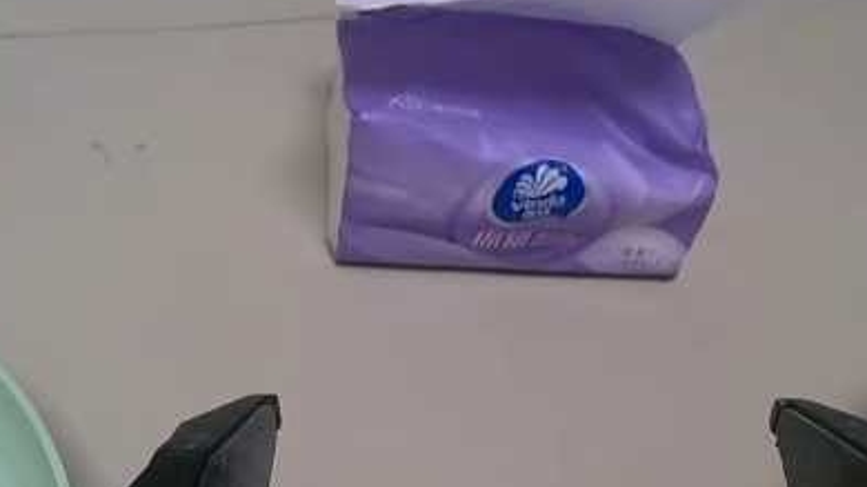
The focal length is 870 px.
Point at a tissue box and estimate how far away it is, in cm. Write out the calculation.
Position in the image: (519, 123)
Edges: (333, 115), (705, 138)
Apparent size = sqrt((705 - 333)^2 + (138 - 115)^2) = 373 px
Real size ≈ 11.2 cm
Depth = focal length * real size / apparent size = 870 * 11.2 / 373 = 26.1 cm
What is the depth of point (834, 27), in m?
0.466
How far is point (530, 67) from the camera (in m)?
0.254
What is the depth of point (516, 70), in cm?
25.2
